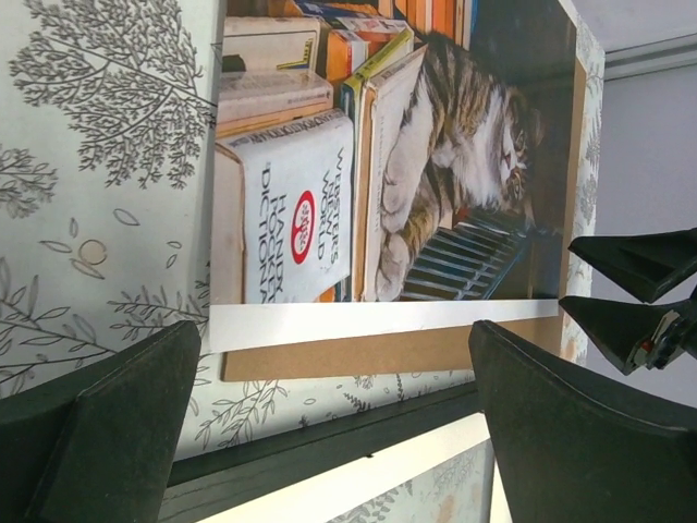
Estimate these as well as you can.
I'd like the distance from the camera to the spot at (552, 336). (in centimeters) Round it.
Maybe 45 cm.
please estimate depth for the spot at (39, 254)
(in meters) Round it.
It's roughly 0.12 m from the lens.
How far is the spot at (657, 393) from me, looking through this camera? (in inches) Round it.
About 22 in from the camera.
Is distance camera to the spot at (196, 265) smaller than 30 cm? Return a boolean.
true
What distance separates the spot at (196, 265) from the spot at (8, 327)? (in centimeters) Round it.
6 cm or so.
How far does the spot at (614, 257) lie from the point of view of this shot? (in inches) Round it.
Maybe 14 in.
